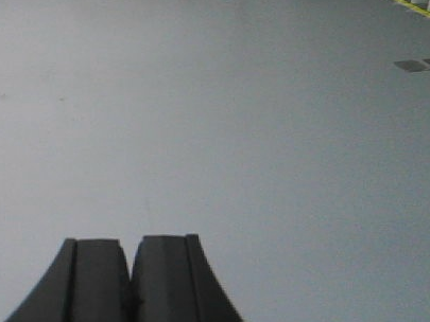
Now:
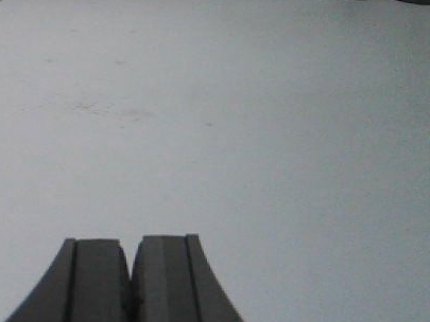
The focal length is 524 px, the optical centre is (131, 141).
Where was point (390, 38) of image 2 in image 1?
[216, 13]
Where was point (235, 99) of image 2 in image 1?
[85, 75]
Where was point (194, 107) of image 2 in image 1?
[48, 86]
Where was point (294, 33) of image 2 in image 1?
[137, 15]
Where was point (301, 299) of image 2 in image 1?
[139, 225]
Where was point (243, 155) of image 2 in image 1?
[93, 121]
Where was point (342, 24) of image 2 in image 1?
[177, 5]
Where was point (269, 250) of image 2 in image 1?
[114, 193]
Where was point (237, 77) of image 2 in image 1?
[87, 57]
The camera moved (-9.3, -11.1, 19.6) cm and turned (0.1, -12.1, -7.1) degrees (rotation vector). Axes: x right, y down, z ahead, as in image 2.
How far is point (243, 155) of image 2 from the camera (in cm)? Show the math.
Match in image 1: (93, 121)
Lens distortion: small
Corrected for the turn = (93, 121) rotated by (-0.1, 12.1, 7.1) degrees = (207, 124)
Shift in x = 207 - 243 = -36 px
Pixels from centre = 207 - 131 = 76 px
Depth = (focal length * move right - pixels from centre * move ahead) / shift = (524 * (-9.3) - 76 * 19.6) / (-36) = (-4873.2 - 1489.6) / (-36) = -6362.8 / (-36) = 176.7 cm
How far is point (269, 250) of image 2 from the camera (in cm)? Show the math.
Match in image 1: (114, 193)
Lens distortion: small
Corrected for the turn = (114, 193) rotated by (-0.1, 12.1, 7.1) degrees = (219, 199)
Shift in y = 199 - 250 = -51 px
Pixels from centre = 199 - 141 = 58 px
Depth = (focal length * move down - pixels from centre * move ahead) / shift = (524 * (-11.1) - 58 * 19.6) / (-51) = (-5816.4 - 1136.8) / (-51) = -6953.2 / (-51) = 136.3 cm
